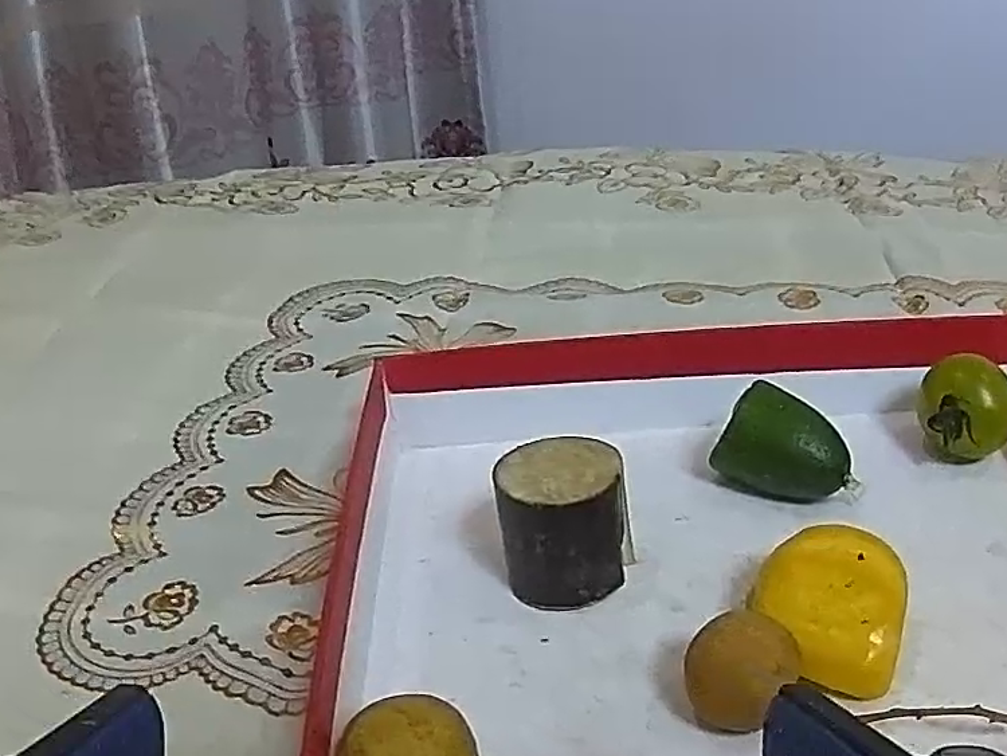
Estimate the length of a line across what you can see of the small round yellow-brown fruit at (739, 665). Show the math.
Real span ≈ 2.8 cm
Opposite edges: (698, 720), (773, 621)
Apparent span = √((773 − 698)² + (720 − 621)²) = 124 px
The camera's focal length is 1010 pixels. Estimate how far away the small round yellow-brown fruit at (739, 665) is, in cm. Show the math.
Distance from the camera = focal length × real span ÷ apparent span = 1010 × 2.8 ÷ 124 = 22.8 cm
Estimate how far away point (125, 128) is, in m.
0.962
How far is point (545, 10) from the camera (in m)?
1.265
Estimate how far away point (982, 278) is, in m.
0.438
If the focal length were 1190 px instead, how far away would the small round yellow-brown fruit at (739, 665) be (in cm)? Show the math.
Distance from the camera = focal length × real span ÷ apparent span = 1190 × 2.8 ÷ 124 = 26.9 cm
